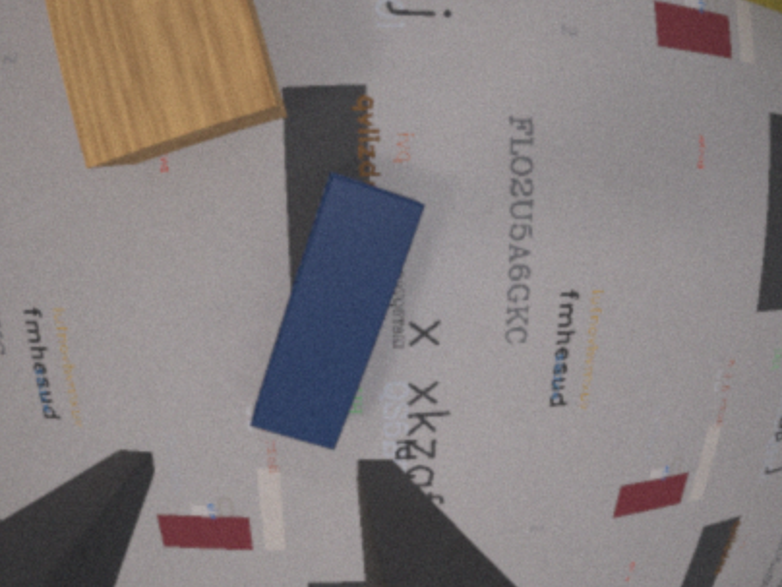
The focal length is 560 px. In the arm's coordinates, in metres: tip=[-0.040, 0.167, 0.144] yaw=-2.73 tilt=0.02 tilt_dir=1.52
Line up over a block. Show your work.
Block: pixel (335, 310)
Where the gripper would land: (282, 331)
Offset right in the picture ≈ 0.018 m
Offset up in the picture ≈ 0.008 m
Picture right, in the arm's axes = (cos(yaw), sin(yaw)) = (cos(-2.73), sin(-2.73)) = (-0.916, -0.400)
Picture up, in the arm's axes = (-sin(yaw), cos(yaw)) = (0.400, -0.916)
Move = offset right × picture right + offset up × picture up = 0.018 × (-0.916, -0.400) + 0.008 × (0.400, -0.916) = (-0.013, -0.015) m
Target = tip + move = (-0.040, 0.167) + (-0.013, -0.015) = (-0.053, 0.152) m
Length of the move = √((-0.013)² + (-0.015)²) = 0.01985 m
Already lined up (within 0.02 m)? 0.01985 < 0.02, so yes
